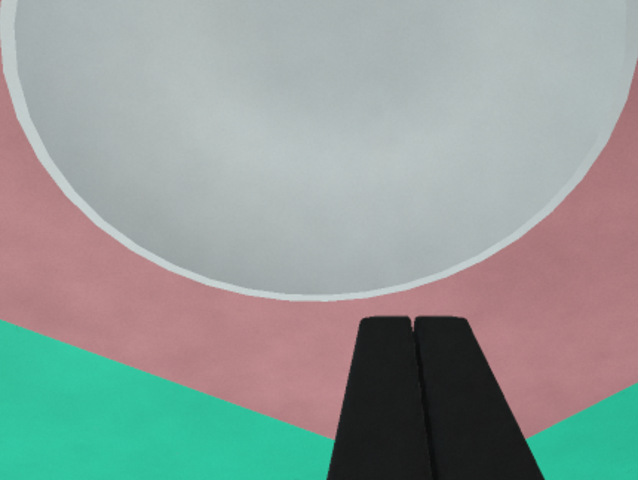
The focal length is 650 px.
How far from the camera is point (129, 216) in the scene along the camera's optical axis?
178 millimetres

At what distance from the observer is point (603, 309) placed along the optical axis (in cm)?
25.0

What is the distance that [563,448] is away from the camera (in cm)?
33.2

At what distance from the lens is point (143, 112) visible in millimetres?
170

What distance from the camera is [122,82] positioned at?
0.531 ft

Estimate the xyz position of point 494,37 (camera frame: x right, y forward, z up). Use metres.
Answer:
(0.044, 0.159, 0.050)

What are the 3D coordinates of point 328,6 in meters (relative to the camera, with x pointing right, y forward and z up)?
(0.002, 0.154, 0.057)

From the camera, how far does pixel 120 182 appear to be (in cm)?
17.4

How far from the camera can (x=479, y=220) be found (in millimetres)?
186

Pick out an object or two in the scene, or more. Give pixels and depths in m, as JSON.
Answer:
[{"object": "bowl", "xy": [319, 34], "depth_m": 0.159}]

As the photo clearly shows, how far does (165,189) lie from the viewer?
18.3cm
